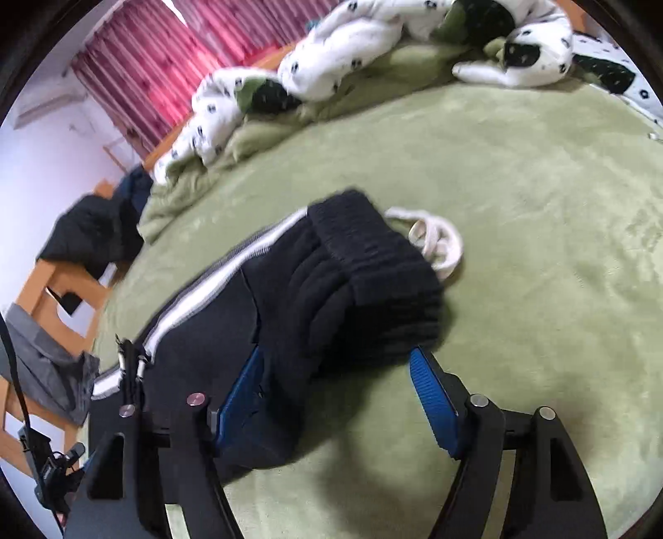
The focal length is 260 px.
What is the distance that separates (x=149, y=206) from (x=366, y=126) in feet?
2.62

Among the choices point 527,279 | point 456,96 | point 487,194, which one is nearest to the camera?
point 527,279

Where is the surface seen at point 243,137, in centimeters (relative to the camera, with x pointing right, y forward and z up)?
(-25.3, 58.6, 39.6)

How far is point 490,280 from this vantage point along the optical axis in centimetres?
15.2

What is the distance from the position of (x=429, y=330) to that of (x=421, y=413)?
5.1cm

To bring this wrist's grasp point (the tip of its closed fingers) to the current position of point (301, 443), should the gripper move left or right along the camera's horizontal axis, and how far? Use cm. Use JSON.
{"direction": "left", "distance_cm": 2.5}

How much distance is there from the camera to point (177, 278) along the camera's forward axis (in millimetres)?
427

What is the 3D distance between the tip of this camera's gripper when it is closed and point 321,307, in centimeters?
2.7

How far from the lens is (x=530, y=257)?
142 mm

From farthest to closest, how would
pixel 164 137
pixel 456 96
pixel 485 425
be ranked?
pixel 164 137
pixel 456 96
pixel 485 425

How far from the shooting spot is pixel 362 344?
0.482ft

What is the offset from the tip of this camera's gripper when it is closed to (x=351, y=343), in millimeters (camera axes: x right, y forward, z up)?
(8, 17, 1)

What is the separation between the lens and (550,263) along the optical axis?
13.1 centimetres

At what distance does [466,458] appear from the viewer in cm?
4.9

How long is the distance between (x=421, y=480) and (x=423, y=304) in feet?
0.34

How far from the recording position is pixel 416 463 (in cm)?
11.2

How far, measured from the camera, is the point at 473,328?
0.464 ft

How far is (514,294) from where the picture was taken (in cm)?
13.7

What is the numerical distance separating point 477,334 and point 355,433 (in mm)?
97

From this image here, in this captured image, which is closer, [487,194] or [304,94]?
[487,194]

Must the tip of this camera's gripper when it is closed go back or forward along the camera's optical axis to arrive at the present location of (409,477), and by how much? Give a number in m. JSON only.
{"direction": "back", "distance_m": 0.020}

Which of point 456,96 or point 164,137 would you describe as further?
point 164,137

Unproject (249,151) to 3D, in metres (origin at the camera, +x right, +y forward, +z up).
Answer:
(-0.242, 0.615, 0.363)

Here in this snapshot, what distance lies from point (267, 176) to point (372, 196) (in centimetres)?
30.2

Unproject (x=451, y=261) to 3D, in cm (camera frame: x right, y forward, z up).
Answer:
(7.7, 15.9, 1.5)

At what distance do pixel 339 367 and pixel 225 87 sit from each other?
0.79m
